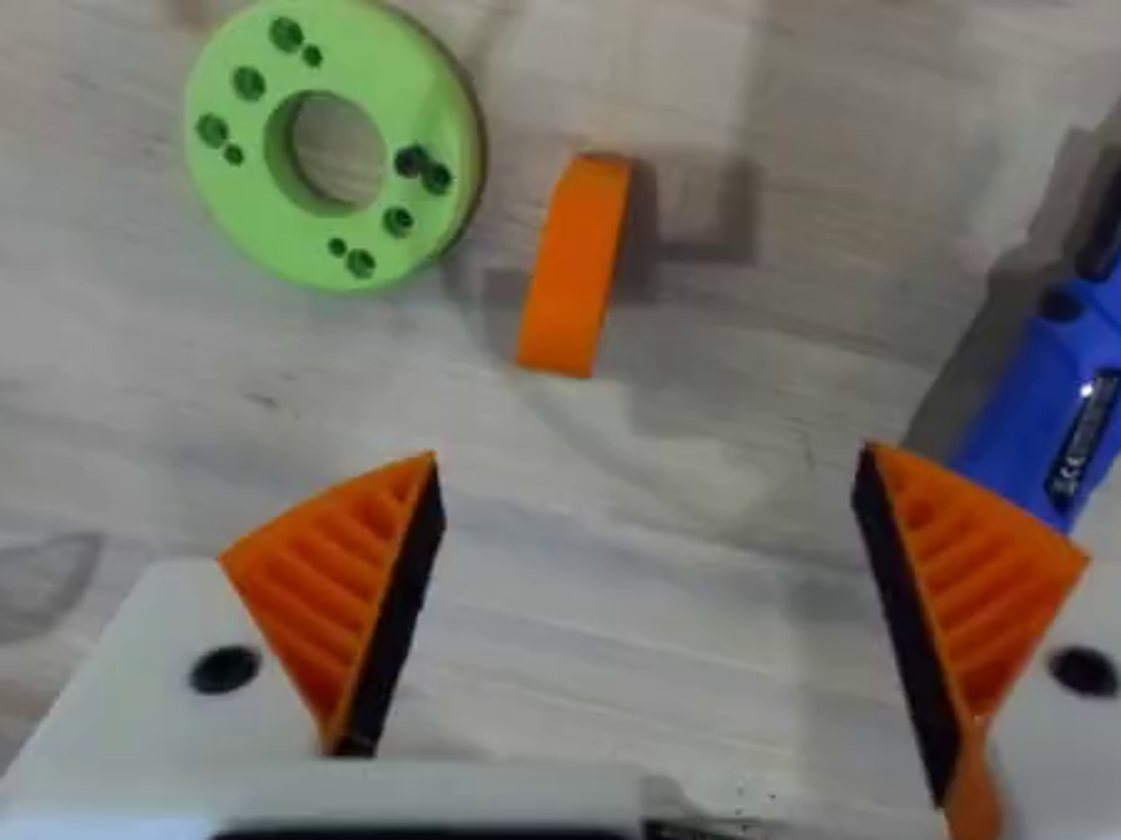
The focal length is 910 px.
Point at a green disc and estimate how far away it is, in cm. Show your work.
Location: (299, 48)
Edge pixels: (187, 145), (478, 145)
Size in pixels = 478 - 187 = 291 px
Physical size ≈ 8.9 cm
Depth = focal length × physical size / size in pixels = 910 × 8.9 / 291 = 27.8 cm
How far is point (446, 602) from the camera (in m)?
0.374
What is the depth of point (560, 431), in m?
0.337
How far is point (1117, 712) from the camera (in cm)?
10.1
